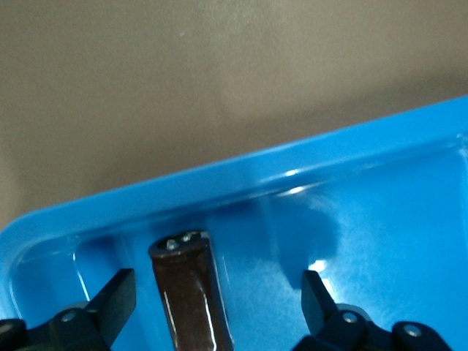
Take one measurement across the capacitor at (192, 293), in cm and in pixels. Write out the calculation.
Physical span ≈ 2.6 cm
Opposite edges: (162, 301), (218, 288)
Apparent span = √((218 - 162)² + (301 - 288)²) = 57 px
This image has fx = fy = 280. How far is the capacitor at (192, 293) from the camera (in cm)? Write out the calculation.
Distance from the camera = focal length × physical span / apparent span = 280 × 2.6 / 57 = 12.8 cm
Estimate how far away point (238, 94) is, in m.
0.14
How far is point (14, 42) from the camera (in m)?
0.14
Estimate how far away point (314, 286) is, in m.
0.13
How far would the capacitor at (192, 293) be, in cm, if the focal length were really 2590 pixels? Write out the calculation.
Distance from the camera = focal length × physical span / apparent span = 2590 × 2.6 / 57 = 118.1 cm
